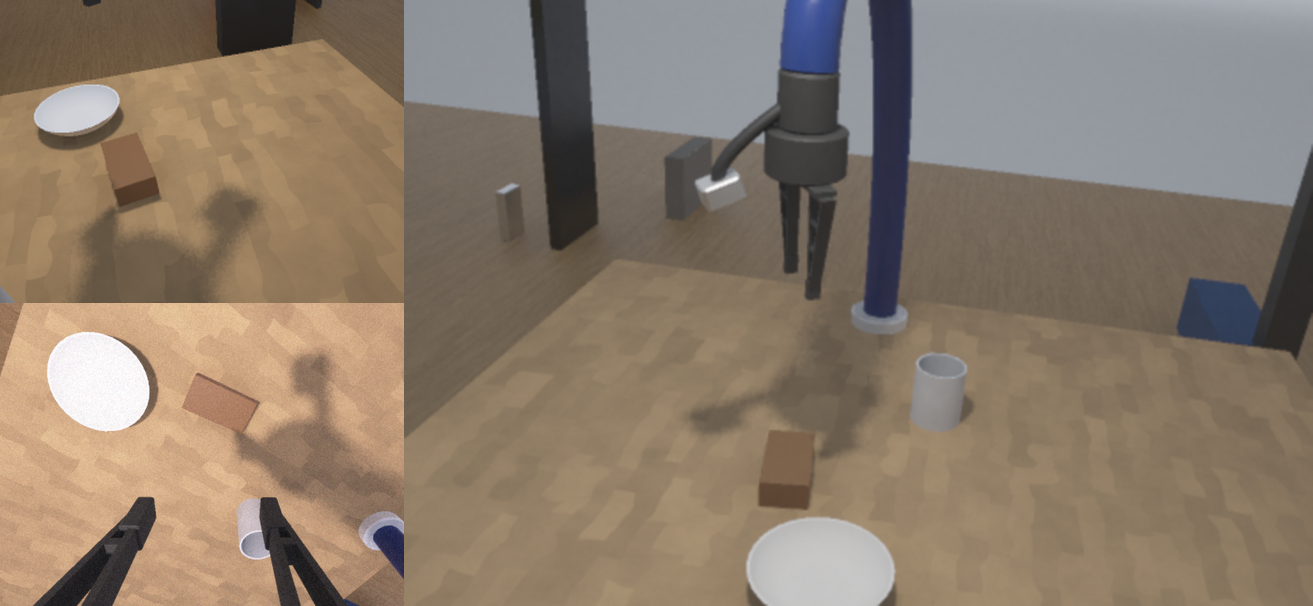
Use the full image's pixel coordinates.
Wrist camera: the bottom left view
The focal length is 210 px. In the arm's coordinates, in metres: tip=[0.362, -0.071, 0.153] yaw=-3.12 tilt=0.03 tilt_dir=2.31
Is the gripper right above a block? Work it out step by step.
Block: at (219, 404)
Spot straight below the gripper: (218, 408)
Offset right in the image: about 0.001 m
Offset up in the image: about 0.008 m
Image right, in the arm's axes = (cos(yaw), sin(yaw)) = (cos(-3.12), sin(-3.12)) = (-1.000, -0.022)
Image up, in the arm's axes = (-sin(yaw), cos(yaw)) = (0.022, -1.000)
Move = offset right * image right + offset up * image up = 0.001 * (-1.000, -0.022) + 0.008 * (0.022, -1.000) = (-0.001, -0.008) m
New position = tip + move = (0.362, -0.071) + (-0.001, -0.008) = (0.361, -0.079) m
Length of the move = sqrt((-0.001)^2 + (-0.008)^2) = 0.008 m
Lined up (within 0.02 m)? 0.008 < 0.02, so yes
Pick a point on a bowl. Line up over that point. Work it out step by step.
Bowl: at (98, 381)
Spot straight below the gripper: (218, 408)
Offset right in the image: about -0.187 m
Offset up in the image: about 0.035 m
Image right, in the arm's axes = (cos(yaw), sin(yaw)) = (cos(-3.12), sin(-3.12)) = (-1.000, -0.022)
Image up, in the arm's axes = (-sin(yaw), cos(yaw)) = (0.022, -1.000)
Move = offset right * image right + offset up * image up = -0.187 * (-1.000, -0.022) + 0.035 * (0.022, -1.000) = (0.188, -0.031) m
New position = tip + move = (0.362, -0.071) + (0.188, -0.031) = (0.550, -0.102) m
Length of the move = sqrt(0.188^2 + (-0.031)^2) = 0.191 m
Lined up already (within 0.02 m)? 0.191 >= 0.02, so no
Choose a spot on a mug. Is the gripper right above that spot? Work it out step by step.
Mug: at (249, 526)
Spot straight below the gripper: (218, 408)
Offset right in the image: about 0.051 m
Offset up in the image: about -0.195 m
Image right, in the arm's axes = (cos(yaw), sin(yaw)) = (cos(-3.12), sin(-3.12)) = (-1.000, -0.022)
Image up, in the arm's axes = (-sin(yaw), cos(yaw)) = (0.022, -1.000)
Move = offset right * image right + offset up * image up = 0.051 * (-1.000, -0.022) + (-0.195) * (0.022, -1.000) = (-0.055, 0.194) m
New position = tip + move = (0.362, -0.071) + (-0.055, 0.194) = (0.307, 0.123) m
Length of the move = sqrt((-0.055)^2 + 0.194^2) = 0.202 m
Lined up (within 0.02 m)? 0.202 >= 0.02, so no
